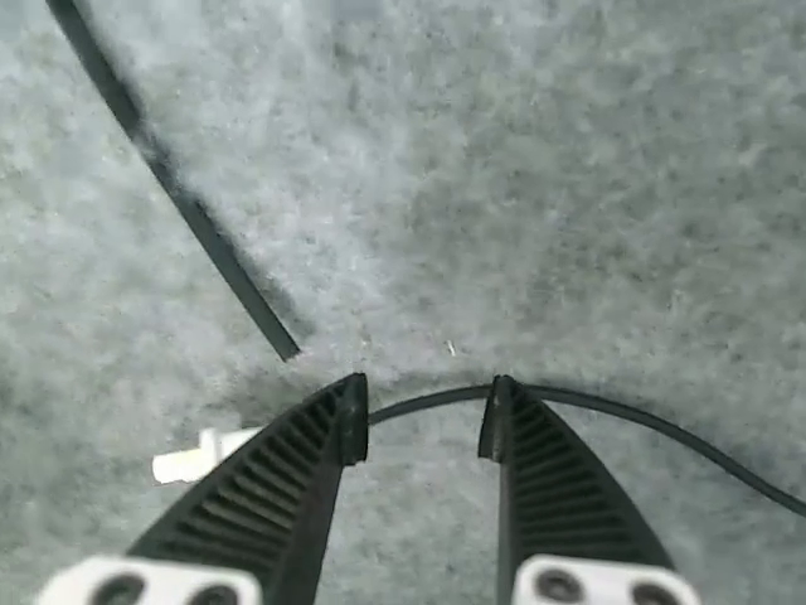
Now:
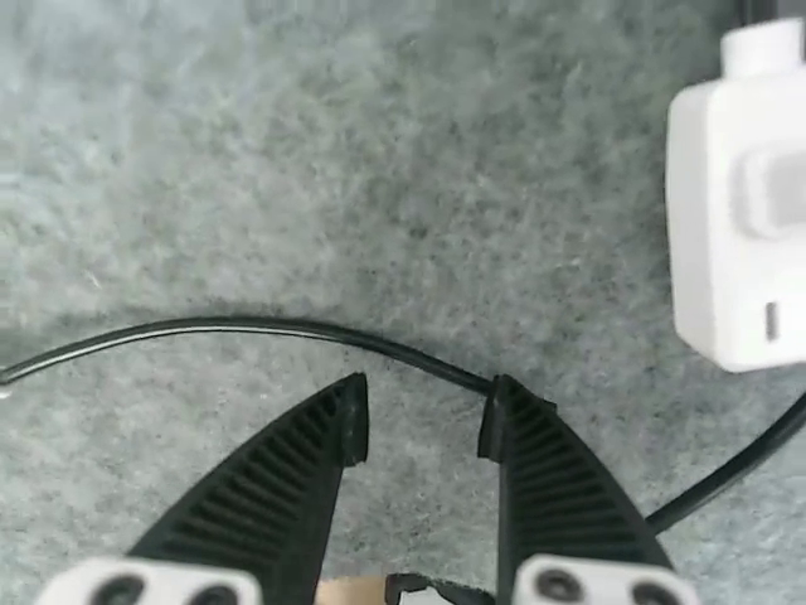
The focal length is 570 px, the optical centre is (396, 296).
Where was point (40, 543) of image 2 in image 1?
hidden
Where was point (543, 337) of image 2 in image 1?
out of view
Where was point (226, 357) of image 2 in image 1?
hidden
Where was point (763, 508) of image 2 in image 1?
out of view
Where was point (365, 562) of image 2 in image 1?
out of view
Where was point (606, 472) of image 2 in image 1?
on the gripper
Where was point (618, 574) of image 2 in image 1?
on the gripper
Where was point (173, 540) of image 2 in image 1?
on the gripper
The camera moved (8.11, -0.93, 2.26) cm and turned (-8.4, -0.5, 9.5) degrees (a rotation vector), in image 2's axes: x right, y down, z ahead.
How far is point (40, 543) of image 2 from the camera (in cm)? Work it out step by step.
Same point in image 1: hidden, so can't triangulate
Depth by eye ≈ 16.6 cm
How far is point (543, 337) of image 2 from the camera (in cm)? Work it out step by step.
Same point in image 1: out of view, so can't triangulate
Depth by eye ≈ 12.9 cm
